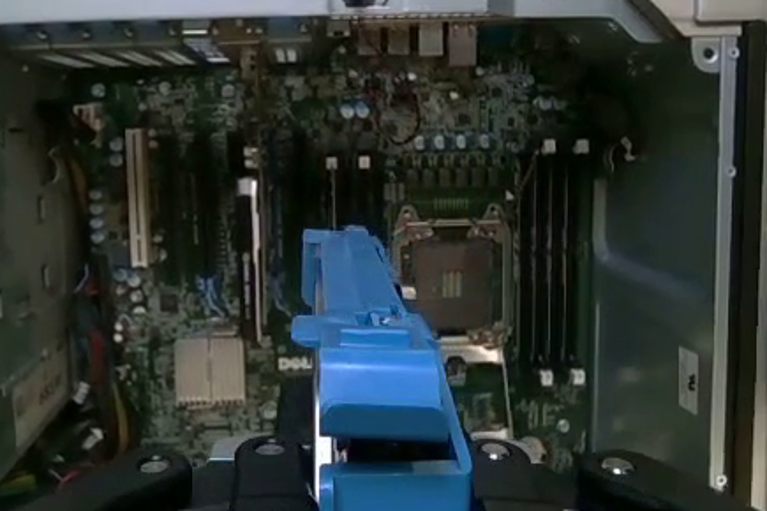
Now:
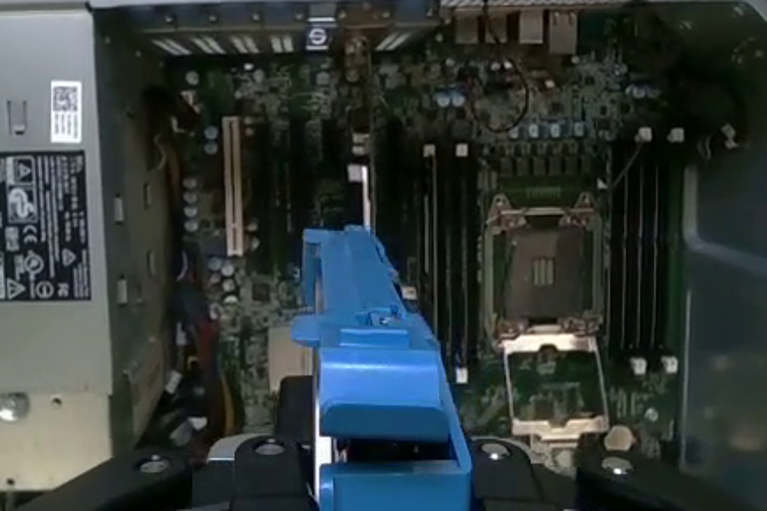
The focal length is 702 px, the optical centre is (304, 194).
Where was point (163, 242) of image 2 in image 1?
[64, 254]
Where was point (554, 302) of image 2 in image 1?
[463, 313]
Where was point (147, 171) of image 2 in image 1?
[41, 185]
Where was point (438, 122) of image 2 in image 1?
[344, 134]
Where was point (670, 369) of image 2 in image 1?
[577, 381]
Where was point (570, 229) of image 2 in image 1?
[478, 241]
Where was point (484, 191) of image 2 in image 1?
[391, 202]
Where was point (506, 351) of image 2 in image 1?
hidden
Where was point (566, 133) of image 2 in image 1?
[472, 144]
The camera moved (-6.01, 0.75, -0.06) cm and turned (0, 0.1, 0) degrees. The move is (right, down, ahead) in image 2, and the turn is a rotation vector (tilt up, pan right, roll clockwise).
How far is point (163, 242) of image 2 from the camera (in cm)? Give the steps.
Same point in image 1: (64, 254)
Lens distortion: small
With the camera's turn undone = (64, 254) rotated by (0, -0.1, 0) degrees = (63, 254)
Disparity in x = 63 - 163 = -100 px
Pixels from centre = 63 - 304 = -241 px
Depth = (focal length · move right - pixels from centre · move ahead) / disparity = (702 · (-6.01) - (-241) · (-0.06)) / (-100) = (-4219.02 - 14.46) / (-100) = -4233.48 / (-100) = 42.3 cm
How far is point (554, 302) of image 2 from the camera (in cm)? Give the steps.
Same point in image 1: (463, 313)
Lens distortion: small
With the camera's turn undone = (463, 313) rotated by (0, -0.1, 0) degrees = (462, 313)
Disparity in x = 462 - 554 = -92 px
Pixels from centre = 462 - 304 = 158 px
Depth = (focal length · move right - pixels from centre · move ahead) / disparity = (702 · (-6.01) - 158 · (-0.06)) / (-92) = (-4219.02 - (-9.48)) / (-92) = -4209.54 / (-92) = 45.8 cm
